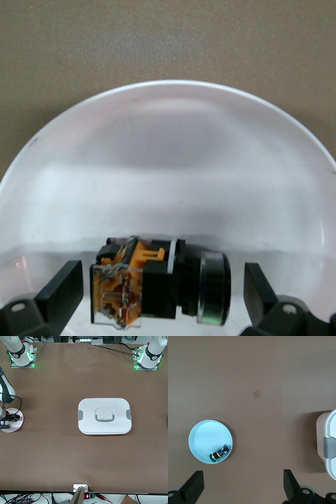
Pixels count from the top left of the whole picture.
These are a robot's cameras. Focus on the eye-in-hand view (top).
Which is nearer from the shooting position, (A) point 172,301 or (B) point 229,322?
(A) point 172,301

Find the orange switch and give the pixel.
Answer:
(157, 289)

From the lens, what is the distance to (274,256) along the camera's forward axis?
154mm

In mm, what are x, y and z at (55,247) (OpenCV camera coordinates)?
(-62, 44, 156)

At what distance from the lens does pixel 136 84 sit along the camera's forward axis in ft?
0.384

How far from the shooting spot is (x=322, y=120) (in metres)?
0.137

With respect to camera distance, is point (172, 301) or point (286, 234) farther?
point (286, 234)

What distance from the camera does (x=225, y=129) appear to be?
5.34 inches

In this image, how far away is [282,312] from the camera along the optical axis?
0.101m

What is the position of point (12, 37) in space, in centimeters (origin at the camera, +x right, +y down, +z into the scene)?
(-7.2, -6.1, 13.2)

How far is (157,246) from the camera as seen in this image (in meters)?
0.147

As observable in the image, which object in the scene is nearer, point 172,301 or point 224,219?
point 172,301

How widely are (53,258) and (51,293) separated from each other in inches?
1.53

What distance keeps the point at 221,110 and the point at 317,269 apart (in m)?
0.104

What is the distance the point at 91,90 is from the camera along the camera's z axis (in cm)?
13.7

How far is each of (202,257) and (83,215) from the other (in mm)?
67

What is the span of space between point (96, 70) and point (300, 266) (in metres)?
0.153

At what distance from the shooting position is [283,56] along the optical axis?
0.130m
